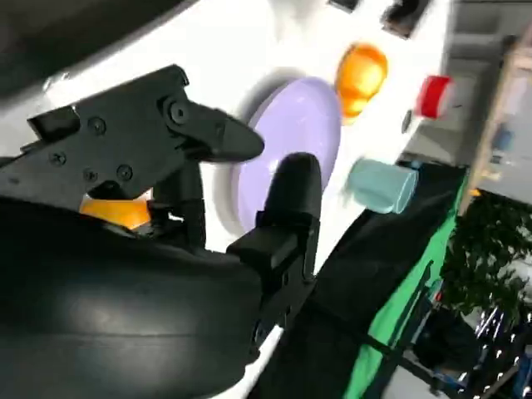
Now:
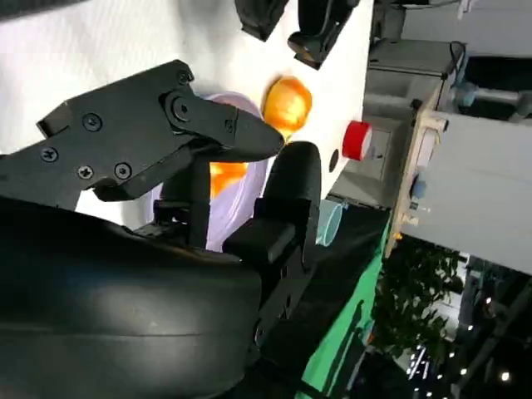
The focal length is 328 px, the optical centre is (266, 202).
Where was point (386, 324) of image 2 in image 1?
[456, 282]
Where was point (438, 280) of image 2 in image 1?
[519, 238]
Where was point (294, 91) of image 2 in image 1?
[370, 59]
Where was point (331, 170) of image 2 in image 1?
[404, 131]
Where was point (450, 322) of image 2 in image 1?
[529, 283]
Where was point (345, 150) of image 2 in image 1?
[420, 109]
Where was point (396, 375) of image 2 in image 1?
[464, 332]
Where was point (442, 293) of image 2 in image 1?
[523, 253]
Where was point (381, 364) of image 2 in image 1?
[448, 321]
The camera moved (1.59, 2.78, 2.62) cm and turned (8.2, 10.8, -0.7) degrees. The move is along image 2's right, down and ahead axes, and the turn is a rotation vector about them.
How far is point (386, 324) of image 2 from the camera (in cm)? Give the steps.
In image 1: (456, 282)
Lens distortion: small
Without the rotation = (456, 282) rotated by (-8.2, -10.8, 0.7) degrees = (386, 327)
Shift in y = 327 − 324 = 3 px, too small to triangulate
Depth ≈ 394.3 cm
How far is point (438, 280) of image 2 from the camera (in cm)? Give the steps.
In image 1: (519, 238)
Lens distortion: small
Without the rotation = (519, 238) rotated by (-8.2, -10.8, 0.7) degrees = (436, 282)
Shift in x = 436 − 438 = -2 px, too small to triangulate
Depth ≈ 364.2 cm
